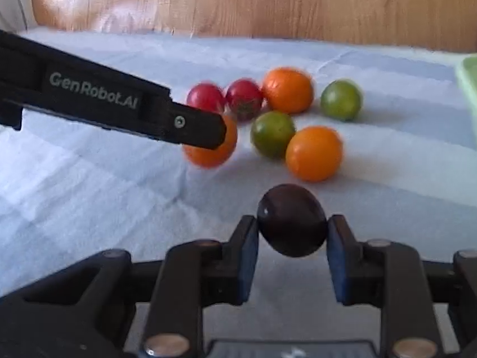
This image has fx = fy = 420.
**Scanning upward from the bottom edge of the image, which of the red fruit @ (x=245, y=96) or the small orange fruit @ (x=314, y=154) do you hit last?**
The red fruit.

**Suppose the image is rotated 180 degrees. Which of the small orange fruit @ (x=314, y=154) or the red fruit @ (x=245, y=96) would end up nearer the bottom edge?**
The red fruit.

